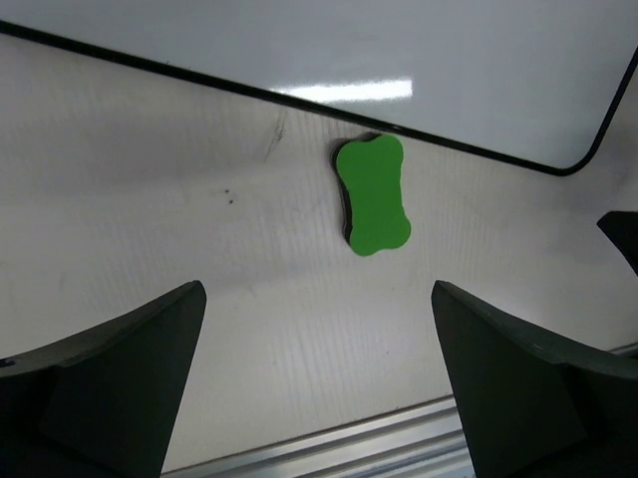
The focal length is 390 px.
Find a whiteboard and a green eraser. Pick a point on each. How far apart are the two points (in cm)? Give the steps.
Whiteboard: at (514, 79), depth ≈ 24.6 cm
Green eraser: at (366, 164), depth ≈ 23.5 cm
Offset in the image plane ≈ 11.1 cm
Depth offset = 24.6 − 23.5 = 1.1 cm
Total distance = √(offset in the image plane² + depth offset²) = √(11.1² + 1.1²) = 11.2 cm
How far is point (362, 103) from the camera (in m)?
0.229
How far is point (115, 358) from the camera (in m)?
0.088
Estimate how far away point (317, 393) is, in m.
0.303
